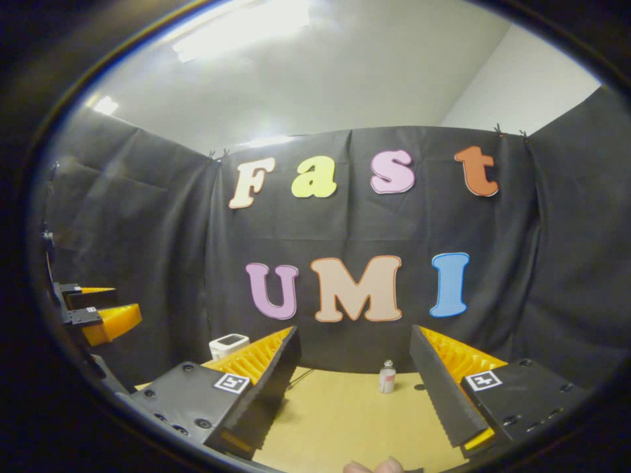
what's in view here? Gripper jaws, a small bottle, a white box-like object, a table, fingertips, and cut-out letters on dark curtains.
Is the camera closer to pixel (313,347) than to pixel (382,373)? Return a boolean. false
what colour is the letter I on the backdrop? The letter I is blue.
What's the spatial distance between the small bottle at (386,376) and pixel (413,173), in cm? 90.2 cm
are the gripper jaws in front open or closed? open
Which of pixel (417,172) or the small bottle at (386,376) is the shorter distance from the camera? the small bottle at (386,376)
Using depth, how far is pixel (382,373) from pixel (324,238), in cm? 64.4 cm
